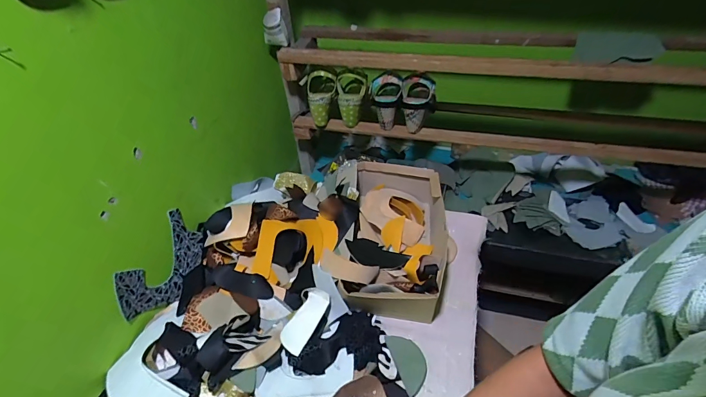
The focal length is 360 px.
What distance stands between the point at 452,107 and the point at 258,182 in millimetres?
622

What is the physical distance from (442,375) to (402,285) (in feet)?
0.554

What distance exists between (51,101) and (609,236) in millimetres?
1233

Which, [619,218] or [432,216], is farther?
[619,218]

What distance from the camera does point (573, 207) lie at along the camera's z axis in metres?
1.064

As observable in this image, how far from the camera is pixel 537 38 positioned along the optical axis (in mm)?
895

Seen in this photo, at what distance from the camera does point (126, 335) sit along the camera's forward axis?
666 millimetres

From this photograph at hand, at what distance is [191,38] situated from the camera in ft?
2.475

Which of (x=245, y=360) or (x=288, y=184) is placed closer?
(x=245, y=360)

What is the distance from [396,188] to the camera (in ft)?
2.922

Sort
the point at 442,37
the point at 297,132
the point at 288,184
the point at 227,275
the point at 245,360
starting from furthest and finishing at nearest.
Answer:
1. the point at 297,132
2. the point at 442,37
3. the point at 288,184
4. the point at 227,275
5. the point at 245,360

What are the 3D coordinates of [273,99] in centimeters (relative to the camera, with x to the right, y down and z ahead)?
(-24.6, -30.8, 111.5)

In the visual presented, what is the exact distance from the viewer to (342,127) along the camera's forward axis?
1.006 metres

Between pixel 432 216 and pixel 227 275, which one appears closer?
pixel 227 275

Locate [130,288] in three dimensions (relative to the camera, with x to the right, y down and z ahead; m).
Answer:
(-0.396, 0.160, 0.639)

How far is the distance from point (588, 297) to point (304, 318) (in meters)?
0.453

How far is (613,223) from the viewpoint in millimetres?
1008

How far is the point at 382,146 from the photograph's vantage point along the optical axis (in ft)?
4.430

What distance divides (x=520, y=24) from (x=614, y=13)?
0.263 meters

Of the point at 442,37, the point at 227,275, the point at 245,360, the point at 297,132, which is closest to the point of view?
the point at 245,360

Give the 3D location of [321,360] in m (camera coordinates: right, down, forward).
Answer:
(-0.055, 0.280, 0.621)

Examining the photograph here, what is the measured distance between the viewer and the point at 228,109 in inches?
37.31

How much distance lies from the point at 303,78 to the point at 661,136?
1.019m
